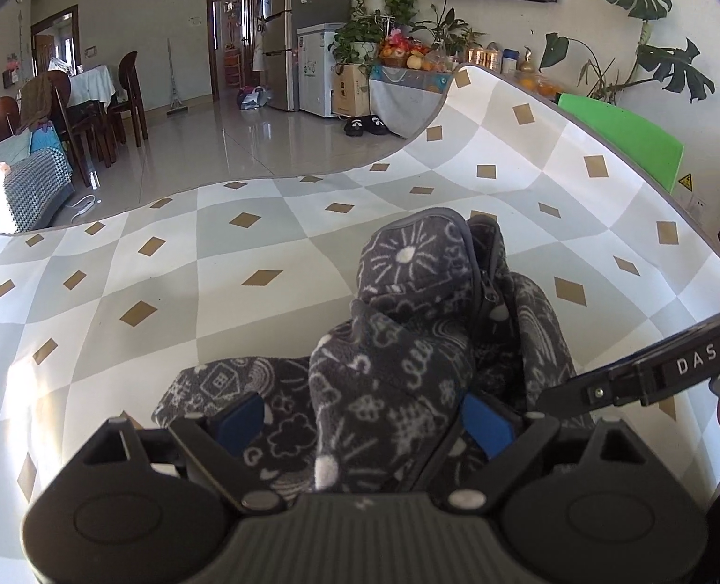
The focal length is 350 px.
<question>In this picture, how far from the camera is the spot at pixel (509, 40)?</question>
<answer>130.0 cm</answer>
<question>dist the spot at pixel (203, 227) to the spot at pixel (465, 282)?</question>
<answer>47.3 cm</answer>
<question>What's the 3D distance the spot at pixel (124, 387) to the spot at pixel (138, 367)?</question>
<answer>2.7 cm</answer>
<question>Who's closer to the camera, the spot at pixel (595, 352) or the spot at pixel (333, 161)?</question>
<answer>the spot at pixel (595, 352)</answer>
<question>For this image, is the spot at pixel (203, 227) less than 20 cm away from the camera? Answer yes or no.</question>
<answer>no</answer>
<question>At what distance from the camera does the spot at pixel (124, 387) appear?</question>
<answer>27.4 cm</answer>
